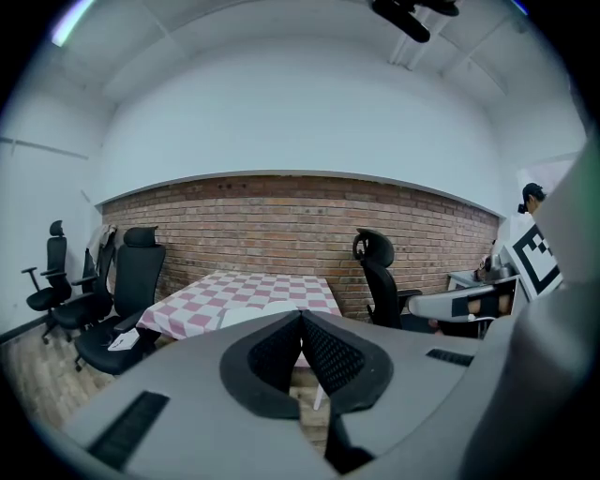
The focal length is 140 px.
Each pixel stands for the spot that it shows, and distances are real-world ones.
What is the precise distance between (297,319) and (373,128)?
3.715 feet

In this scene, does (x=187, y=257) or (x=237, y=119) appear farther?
(x=187, y=257)

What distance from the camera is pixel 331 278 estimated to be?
96.4 centimetres

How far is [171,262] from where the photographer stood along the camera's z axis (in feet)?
3.23

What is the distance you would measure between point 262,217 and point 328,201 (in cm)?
45.6

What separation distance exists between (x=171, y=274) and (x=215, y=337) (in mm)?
1461

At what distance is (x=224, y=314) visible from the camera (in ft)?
1.54

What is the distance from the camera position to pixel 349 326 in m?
0.08

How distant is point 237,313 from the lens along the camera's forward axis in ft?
1.58

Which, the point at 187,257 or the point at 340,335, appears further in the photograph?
the point at 187,257

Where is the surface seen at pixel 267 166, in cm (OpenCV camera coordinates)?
(-18.8, -44.3, 77.4)

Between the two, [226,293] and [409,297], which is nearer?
[226,293]

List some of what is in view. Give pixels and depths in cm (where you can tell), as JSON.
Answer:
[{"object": "brick wall", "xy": [280, 225], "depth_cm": 93.8}, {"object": "notebook", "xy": [252, 315]}]

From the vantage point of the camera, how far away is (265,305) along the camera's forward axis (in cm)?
57.2

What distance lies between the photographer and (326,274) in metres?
0.96

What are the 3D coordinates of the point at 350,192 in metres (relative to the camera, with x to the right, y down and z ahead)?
(0.346, -0.330, 0.908)

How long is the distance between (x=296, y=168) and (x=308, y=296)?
711 mm

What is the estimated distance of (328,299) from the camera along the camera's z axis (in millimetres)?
645
